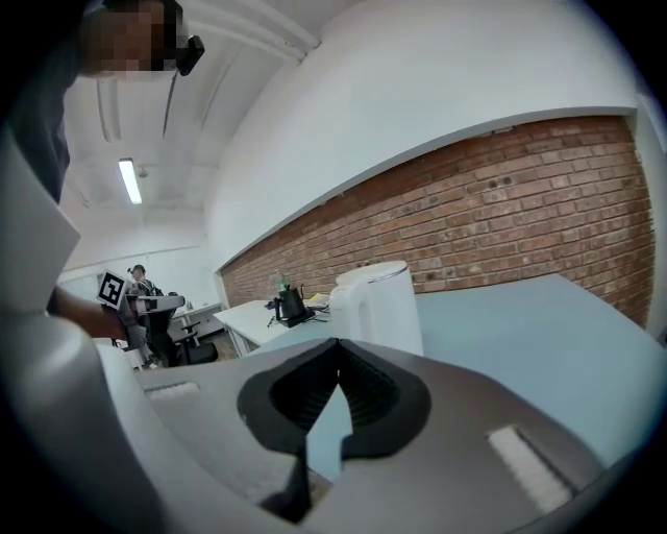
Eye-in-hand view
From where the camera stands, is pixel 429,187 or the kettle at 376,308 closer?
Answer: The kettle at 376,308.
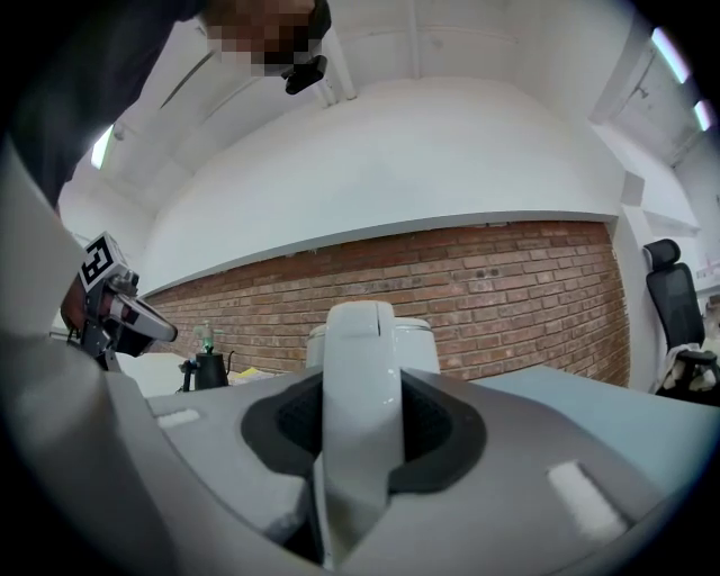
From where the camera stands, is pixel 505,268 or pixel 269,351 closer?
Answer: Pixel 505,268.
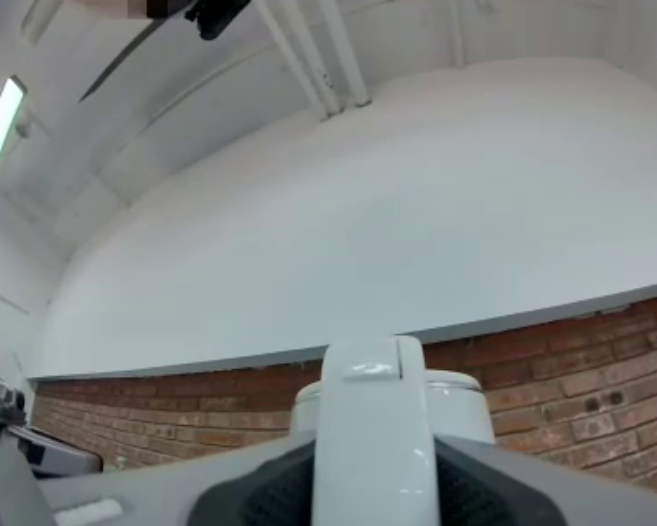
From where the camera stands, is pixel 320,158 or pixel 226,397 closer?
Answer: Pixel 226,397.
